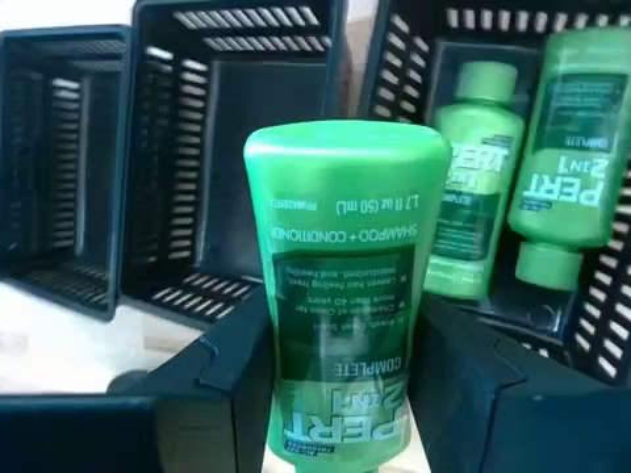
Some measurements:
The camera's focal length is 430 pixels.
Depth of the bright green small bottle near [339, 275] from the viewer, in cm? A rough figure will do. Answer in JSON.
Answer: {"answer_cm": 7}
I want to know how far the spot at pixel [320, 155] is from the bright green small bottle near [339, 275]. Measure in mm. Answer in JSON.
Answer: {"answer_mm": 21}
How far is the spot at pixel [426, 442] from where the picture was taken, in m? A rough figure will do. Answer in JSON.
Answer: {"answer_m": 0.09}
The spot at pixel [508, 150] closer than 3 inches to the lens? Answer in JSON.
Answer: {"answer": false}
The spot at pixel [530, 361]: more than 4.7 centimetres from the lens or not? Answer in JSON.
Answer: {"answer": true}
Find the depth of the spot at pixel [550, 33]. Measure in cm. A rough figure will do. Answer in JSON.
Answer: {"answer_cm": 17}
